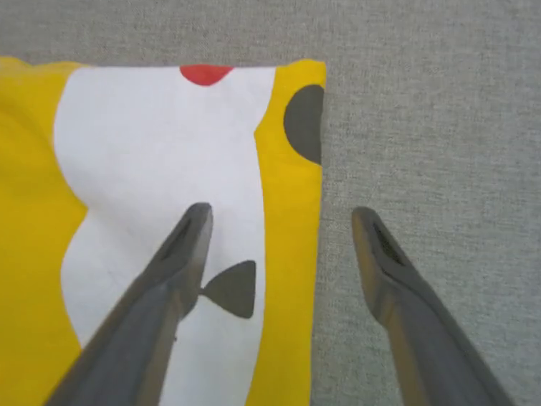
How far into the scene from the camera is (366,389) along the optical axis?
0.129 metres

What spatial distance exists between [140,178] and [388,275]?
92 mm

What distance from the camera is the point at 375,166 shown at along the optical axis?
0.135 m

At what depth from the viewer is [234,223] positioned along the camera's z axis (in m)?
0.130

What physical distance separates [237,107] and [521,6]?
4.87 inches

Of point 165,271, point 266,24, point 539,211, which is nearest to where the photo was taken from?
point 165,271

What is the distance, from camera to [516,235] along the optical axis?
0.129 meters

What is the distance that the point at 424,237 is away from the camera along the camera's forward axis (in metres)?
0.130

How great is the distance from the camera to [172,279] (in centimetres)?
7.9

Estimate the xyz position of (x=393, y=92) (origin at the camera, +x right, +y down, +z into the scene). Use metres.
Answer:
(0.049, -0.043, 0.138)

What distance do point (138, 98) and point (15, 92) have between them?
46 millimetres

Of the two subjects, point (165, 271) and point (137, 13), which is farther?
point (137, 13)

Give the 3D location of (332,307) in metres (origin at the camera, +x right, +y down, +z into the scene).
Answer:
(0.023, 0.038, 0.131)

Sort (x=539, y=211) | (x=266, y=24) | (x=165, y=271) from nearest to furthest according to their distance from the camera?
(x=165, y=271) → (x=539, y=211) → (x=266, y=24)

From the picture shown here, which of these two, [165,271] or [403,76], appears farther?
[403,76]

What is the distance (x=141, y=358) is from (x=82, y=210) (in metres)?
0.088

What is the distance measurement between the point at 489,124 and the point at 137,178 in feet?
0.440

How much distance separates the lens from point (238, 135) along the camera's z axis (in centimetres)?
13.2

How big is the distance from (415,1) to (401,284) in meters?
0.124

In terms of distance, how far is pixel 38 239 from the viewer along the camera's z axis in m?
0.130

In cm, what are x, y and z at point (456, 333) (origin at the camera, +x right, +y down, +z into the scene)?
(3.6, 2.5, 7.0)

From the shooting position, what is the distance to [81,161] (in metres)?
0.128

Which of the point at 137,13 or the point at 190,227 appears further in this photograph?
the point at 137,13
